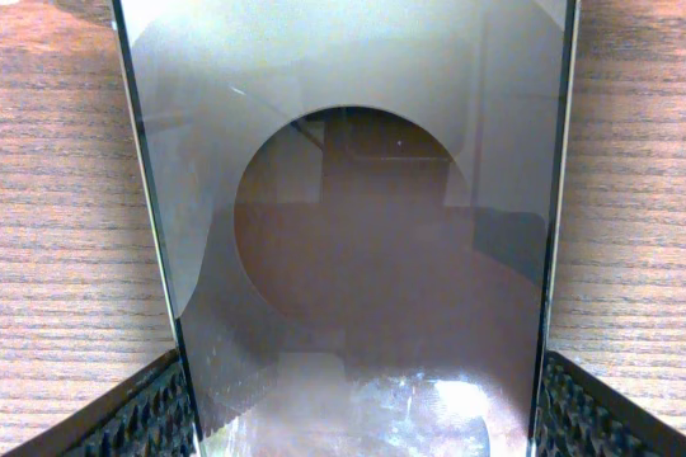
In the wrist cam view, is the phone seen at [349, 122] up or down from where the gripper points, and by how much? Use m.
Up by 0.057 m
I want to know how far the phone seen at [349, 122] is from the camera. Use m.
0.074 m
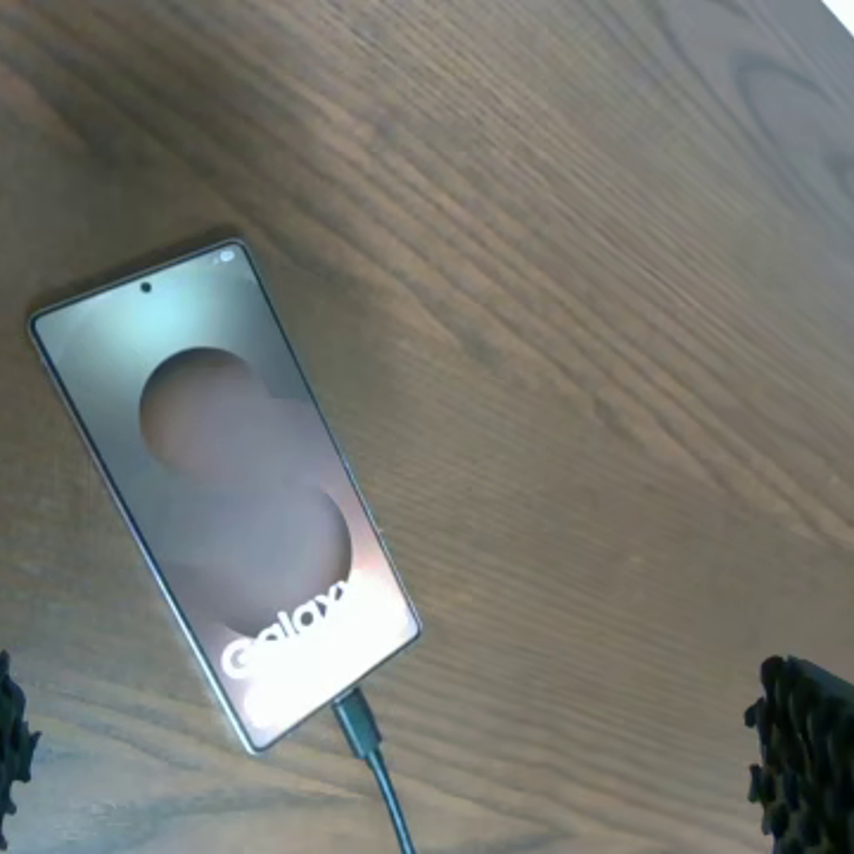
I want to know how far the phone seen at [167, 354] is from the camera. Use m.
0.254 m
